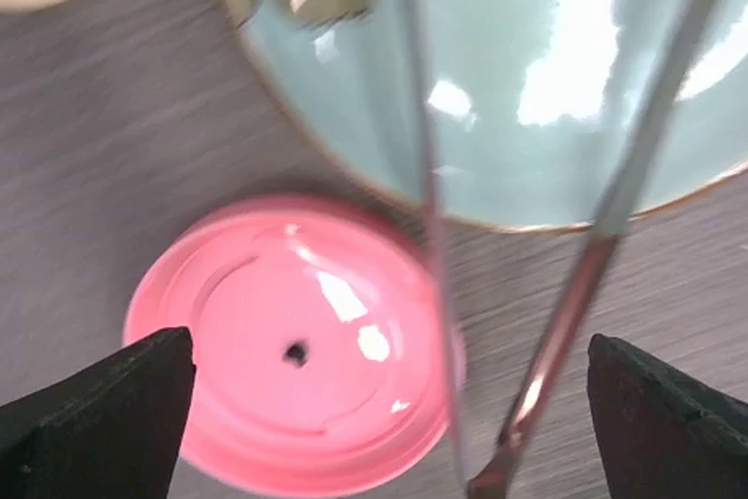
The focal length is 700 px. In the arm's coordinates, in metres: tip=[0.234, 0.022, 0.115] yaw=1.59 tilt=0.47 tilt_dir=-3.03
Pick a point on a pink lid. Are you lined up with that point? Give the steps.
Pink lid: pixel (292, 279)
Spot straight below the gripper: (404, 215)
Offset right in the picture ≈ -0.042 m
Offset up in the picture ≈ -0.032 m
Picture right, in the arm's axes = (cos(yaw), sin(yaw)) = (cos(1.59), sin(1.59)) = (-0.019, 1.000)
Picture up, in the arm's axes = (-sin(yaw), cos(yaw)) = (-1.000, -0.019)
Move = offset right * picture right + offset up * picture up = -0.042 * (-0.019, 1.000) + (-0.032) * (-1.000, -0.019) = (0.033, -0.041) m
Goal = tip + move = (0.234, 0.022) + (0.033, -0.041) = (0.267, -0.019) m
Distance to move = sqrt(0.033^2 + (-0.041)^2) = 0.053 m
Lined up (within 0.02 m)? 0.053 >= 0.02, so no
